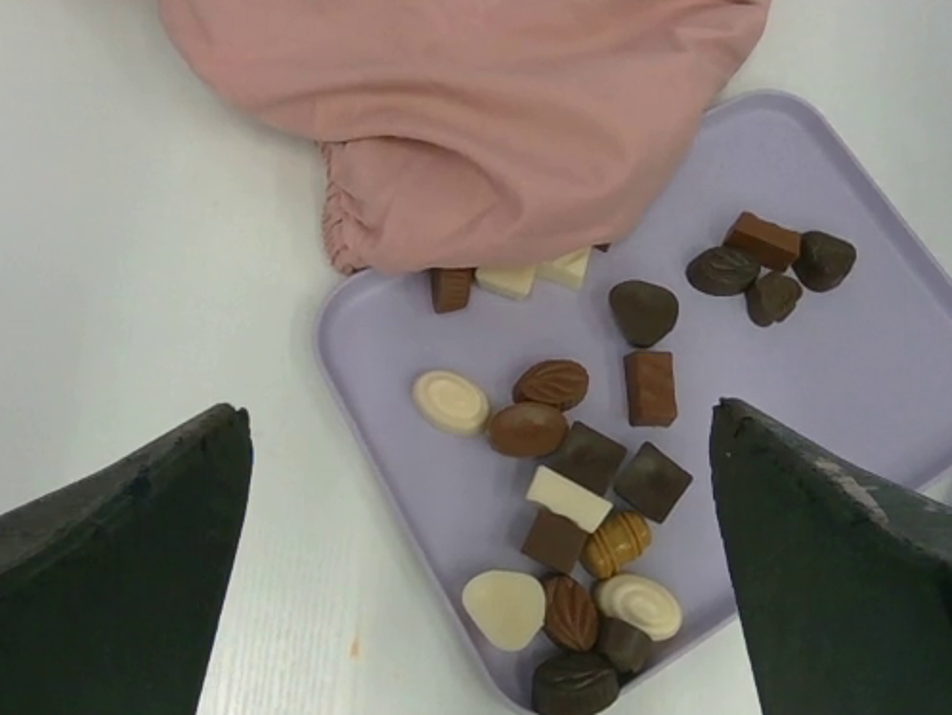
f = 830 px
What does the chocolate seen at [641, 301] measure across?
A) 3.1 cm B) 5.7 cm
A
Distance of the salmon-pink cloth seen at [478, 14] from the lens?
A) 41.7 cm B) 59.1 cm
A
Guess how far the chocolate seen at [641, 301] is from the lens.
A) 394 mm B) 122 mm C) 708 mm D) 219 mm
A
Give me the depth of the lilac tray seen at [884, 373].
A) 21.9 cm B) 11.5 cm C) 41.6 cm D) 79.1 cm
C
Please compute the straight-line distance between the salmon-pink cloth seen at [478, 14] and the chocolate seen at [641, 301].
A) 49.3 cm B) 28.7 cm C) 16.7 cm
C
